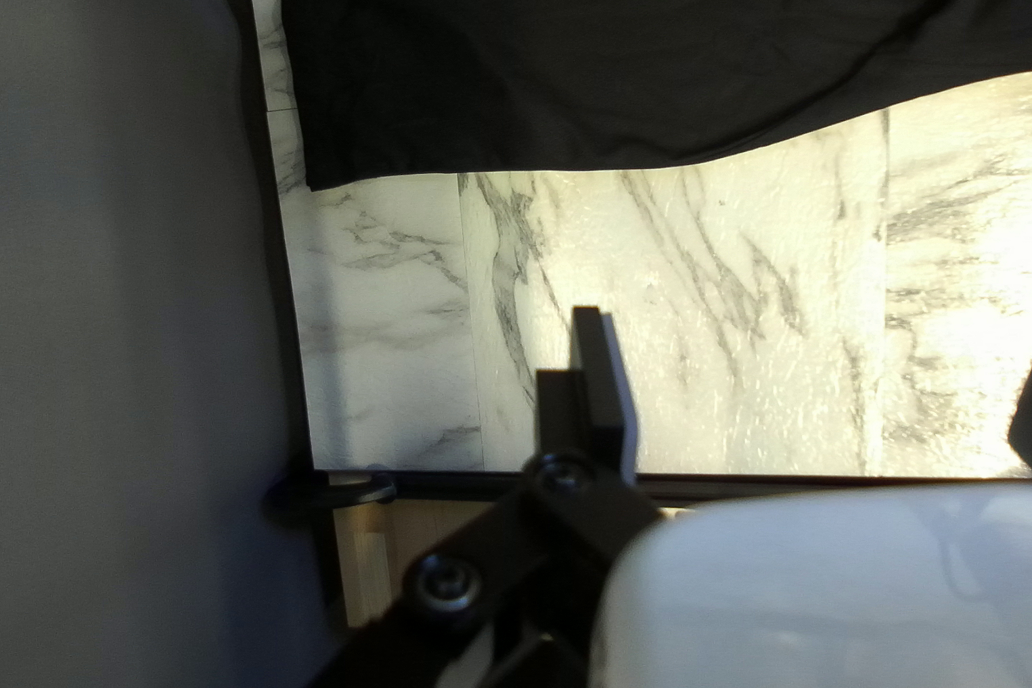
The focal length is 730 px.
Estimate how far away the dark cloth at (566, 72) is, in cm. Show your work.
Physical size ~ 50.7 cm
Edge pixels: (293, 72), (1014, 72)
Size in the image = 1014 - 293 = 721 px
Distance from the camera = focal length * physical size / size in the image = 730 * 50.7 / 721 = 51.3 cm
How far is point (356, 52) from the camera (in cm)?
56.6
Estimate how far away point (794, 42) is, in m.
0.494
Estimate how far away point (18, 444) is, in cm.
41.1
